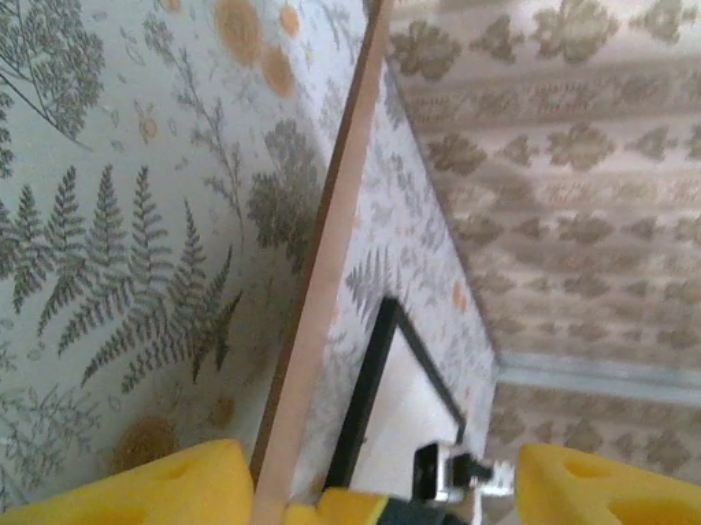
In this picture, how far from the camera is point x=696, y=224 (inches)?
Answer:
Approximately 23.7 inches.
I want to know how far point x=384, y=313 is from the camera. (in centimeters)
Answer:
Approximately 50.1 centimeters.
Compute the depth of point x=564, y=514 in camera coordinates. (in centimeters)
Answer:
Approximately 6.9 centimeters.
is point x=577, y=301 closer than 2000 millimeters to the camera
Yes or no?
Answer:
Yes.
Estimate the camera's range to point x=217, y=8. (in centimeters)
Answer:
Approximately 29.3 centimeters.
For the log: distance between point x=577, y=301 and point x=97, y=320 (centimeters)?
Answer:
Approximately 74.0 centimeters.
